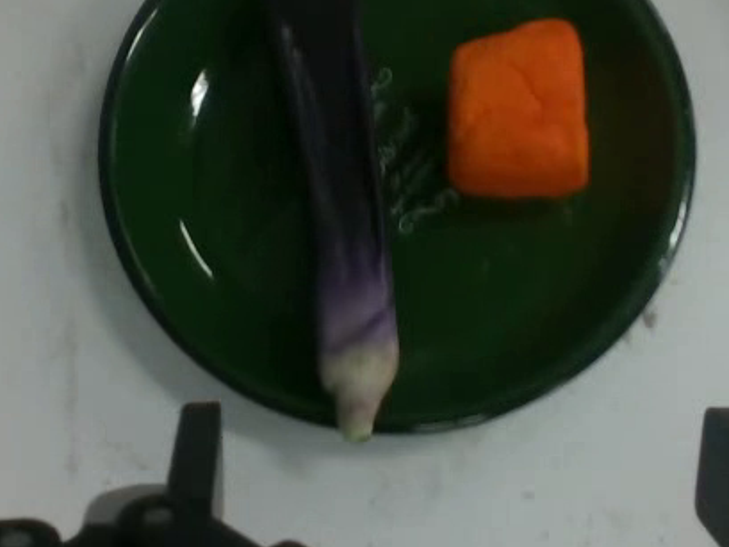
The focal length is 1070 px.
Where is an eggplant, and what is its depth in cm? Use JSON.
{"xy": [335, 198], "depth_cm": 38.3}
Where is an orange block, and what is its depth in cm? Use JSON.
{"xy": [517, 109], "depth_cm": 37.9}
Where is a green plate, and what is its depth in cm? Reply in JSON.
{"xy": [225, 116], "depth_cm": 43.5}
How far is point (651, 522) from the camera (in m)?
0.394
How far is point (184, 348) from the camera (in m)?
0.384
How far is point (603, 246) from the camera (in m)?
0.401
